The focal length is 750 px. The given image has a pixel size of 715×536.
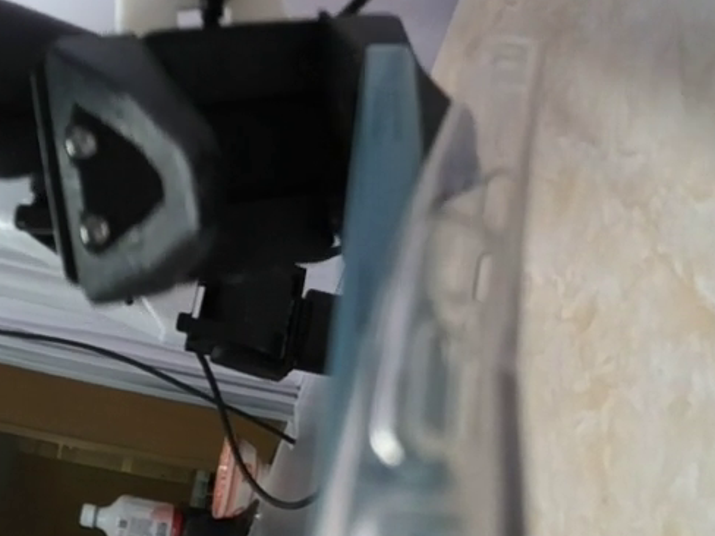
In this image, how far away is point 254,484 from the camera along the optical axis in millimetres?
601

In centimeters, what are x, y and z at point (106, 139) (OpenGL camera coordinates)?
(-5.8, 3.0, -16.8)

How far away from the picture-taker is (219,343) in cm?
50.5

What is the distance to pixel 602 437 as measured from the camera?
270 millimetres

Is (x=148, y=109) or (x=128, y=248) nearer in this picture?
(x=148, y=109)

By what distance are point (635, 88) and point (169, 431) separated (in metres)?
1.561

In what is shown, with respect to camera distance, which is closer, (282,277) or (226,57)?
(226,57)

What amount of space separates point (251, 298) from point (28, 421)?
134.6 cm

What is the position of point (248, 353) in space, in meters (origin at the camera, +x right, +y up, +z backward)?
(-0.076, -0.059, -0.516)

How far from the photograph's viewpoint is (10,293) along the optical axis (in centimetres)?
47.8

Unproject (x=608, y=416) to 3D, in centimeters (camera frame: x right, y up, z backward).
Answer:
(9.5, -5.6, -27.0)

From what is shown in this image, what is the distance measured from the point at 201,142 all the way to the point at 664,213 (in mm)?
200

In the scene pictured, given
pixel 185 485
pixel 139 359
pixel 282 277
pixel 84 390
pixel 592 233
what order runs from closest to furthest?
pixel 592 233
pixel 282 277
pixel 139 359
pixel 84 390
pixel 185 485

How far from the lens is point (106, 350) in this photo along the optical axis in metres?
0.799

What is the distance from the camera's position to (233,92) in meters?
0.191

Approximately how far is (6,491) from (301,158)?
5955 millimetres

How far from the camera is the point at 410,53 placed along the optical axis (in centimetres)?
16.5

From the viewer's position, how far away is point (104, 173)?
17.0cm

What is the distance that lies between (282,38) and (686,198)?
0.154 meters

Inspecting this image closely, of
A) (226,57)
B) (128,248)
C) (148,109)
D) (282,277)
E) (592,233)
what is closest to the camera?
(148,109)

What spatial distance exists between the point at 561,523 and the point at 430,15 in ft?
1.672

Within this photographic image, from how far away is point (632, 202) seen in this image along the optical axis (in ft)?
0.948

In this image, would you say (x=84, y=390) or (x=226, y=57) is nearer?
(x=226, y=57)
